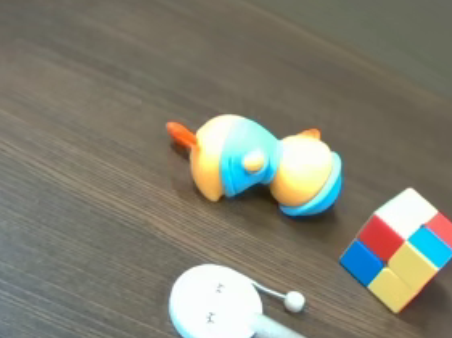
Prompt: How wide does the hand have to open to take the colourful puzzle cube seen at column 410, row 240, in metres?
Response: 0.067

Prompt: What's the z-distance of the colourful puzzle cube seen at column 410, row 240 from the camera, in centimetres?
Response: 31.2

